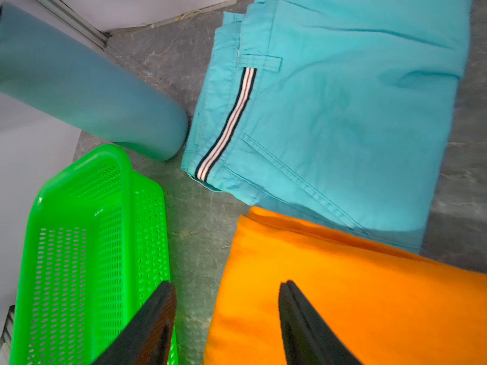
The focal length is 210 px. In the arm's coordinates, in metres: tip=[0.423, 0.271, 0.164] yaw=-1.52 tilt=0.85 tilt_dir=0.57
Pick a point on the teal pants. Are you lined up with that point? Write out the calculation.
Teal pants: pixel (343, 110)
Going straight down, the gripper lands at: (283, 266)
Gap right in the picture ≈ 0.064 m
Gap up in the picture ≈ 0.130 m
Picture right, in the arm's axes = (cos(yaw), sin(yaw)) = (cos(-1.52), sin(-1.52)) = (0.051, -0.999)
Picture up, in the arm's axes = (-sin(yaw), cos(yaw)) = (0.999, 0.051)
Move = gap right * picture right + gap up * picture up = 0.064 * (0.051, -0.999) + 0.130 * (0.999, 0.051) = (0.133, -0.057) m
New position = tip + move = (0.423, 0.271) + (0.133, -0.057) = (0.556, 0.214) m
Distance to move = sqrt(0.133^2 + (-0.057)^2) = 0.145 m
Lined up (within 0.02 m)? 0.145 >= 0.02, so no
